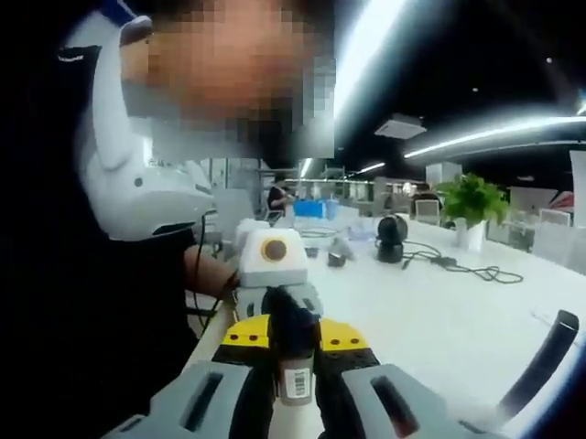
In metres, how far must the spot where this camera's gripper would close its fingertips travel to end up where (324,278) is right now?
0.315

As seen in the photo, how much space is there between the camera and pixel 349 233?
0.822m

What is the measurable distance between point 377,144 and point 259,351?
5382mm

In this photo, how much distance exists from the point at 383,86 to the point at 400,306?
10.279ft

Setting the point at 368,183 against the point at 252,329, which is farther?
the point at 368,183

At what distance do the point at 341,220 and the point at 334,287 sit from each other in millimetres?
1038

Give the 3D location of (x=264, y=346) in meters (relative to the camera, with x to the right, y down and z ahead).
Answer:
(-0.016, 0.052, 0.071)

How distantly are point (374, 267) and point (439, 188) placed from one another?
527 mm

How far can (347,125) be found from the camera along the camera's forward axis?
3.853 m

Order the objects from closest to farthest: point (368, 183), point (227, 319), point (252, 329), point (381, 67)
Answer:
point (252, 329) → point (227, 319) → point (381, 67) → point (368, 183)

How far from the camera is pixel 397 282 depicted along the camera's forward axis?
391mm

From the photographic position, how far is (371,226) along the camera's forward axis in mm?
816

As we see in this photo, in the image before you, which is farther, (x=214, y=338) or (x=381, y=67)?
(x=381, y=67)

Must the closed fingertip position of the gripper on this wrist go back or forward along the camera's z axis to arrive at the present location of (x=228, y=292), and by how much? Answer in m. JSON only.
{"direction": "forward", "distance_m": 0.197}

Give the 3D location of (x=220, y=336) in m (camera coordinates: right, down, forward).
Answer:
(-0.113, 0.155, 0.220)

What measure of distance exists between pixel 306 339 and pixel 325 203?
144.6 centimetres

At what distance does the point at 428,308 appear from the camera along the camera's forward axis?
269mm

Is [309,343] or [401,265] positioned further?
[401,265]

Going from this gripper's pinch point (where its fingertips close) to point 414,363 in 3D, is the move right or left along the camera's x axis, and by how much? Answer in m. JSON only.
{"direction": "right", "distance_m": 0.123}

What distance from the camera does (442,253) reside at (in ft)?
1.854

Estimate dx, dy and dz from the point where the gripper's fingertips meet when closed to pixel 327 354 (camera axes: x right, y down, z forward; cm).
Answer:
(-0.1, -0.1, -6.0)

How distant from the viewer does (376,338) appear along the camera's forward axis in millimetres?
218

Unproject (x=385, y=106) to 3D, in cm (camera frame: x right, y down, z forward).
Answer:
(147.9, -211.0, 276.9)

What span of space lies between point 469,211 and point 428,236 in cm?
35.0

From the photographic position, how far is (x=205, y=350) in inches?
7.31

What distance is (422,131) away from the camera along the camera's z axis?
301.0cm

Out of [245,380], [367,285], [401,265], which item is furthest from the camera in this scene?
[401,265]
